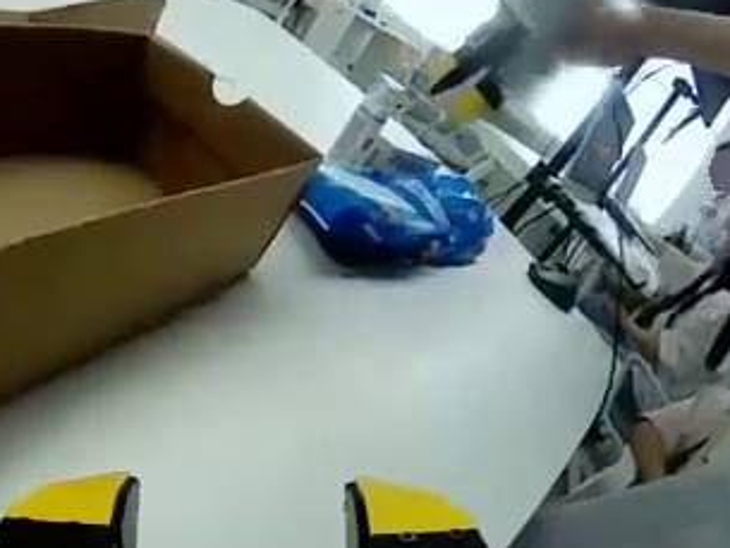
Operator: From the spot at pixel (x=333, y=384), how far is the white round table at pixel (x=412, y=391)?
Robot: approx. 6.9 cm
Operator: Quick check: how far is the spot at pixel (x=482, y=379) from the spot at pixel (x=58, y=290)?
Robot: approx. 33.9 cm
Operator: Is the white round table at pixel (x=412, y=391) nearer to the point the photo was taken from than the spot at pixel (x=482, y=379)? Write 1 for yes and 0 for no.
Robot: 1
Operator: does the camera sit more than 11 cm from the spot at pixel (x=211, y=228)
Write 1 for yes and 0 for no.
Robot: 1
